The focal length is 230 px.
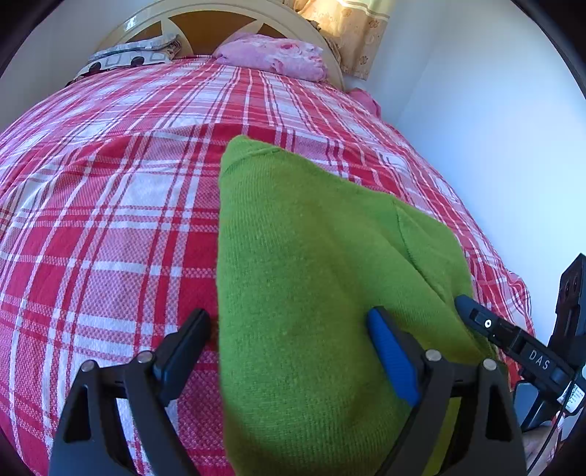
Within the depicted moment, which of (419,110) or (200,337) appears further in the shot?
(419,110)

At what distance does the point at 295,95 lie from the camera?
51.5cm

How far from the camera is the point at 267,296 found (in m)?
0.092

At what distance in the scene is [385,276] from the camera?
123mm

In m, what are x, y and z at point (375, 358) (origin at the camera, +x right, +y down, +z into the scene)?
(0.042, 0.052, 0.093)

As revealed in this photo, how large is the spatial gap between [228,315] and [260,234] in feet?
0.137

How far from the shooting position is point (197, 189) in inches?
7.04

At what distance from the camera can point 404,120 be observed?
1496 millimetres

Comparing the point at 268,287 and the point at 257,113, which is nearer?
the point at 268,287

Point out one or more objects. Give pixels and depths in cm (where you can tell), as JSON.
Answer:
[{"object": "green knit garment", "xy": [311, 256], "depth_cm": 10.8}, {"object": "white wall", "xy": [494, 147]}, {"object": "pink pillow", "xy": [275, 55]}, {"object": "red plaid bedspread", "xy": [110, 220], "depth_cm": 13.3}, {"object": "patterned pillow", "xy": [132, 55]}]

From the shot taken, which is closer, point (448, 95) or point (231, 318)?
point (231, 318)

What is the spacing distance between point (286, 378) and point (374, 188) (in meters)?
0.231

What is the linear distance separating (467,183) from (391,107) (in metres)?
0.902

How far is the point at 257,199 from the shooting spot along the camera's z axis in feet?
0.413

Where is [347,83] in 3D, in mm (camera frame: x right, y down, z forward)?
(439, -1204, 1253)

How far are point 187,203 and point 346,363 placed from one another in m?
0.159

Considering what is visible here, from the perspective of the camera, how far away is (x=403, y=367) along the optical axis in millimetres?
68

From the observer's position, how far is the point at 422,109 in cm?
128.5
